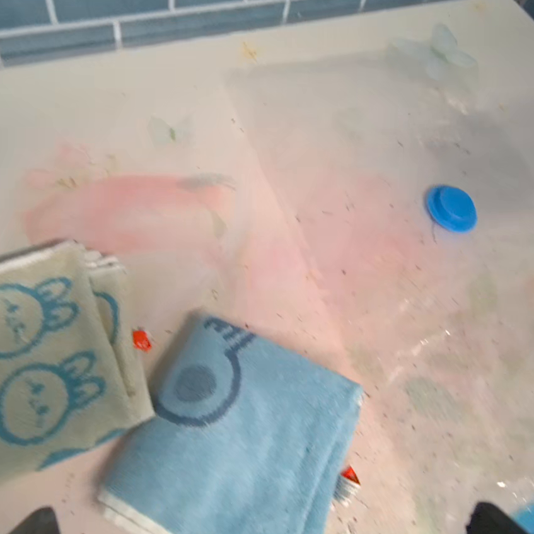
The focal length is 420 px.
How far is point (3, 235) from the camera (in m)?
0.333
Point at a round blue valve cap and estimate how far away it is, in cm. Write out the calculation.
Location: (451, 205)
Endpoints: (427, 208), (475, 208)
Size in the image = 475 − 427 = 48 px
Actual size ≈ 4.8 cm
Depth = focal length × actual size / size in the image = 420 × 4.8 / 48 = 42.0 cm
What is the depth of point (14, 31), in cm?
40.1
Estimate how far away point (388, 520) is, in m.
0.294
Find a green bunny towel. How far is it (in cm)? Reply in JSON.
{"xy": [14, 326], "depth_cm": 28.6}
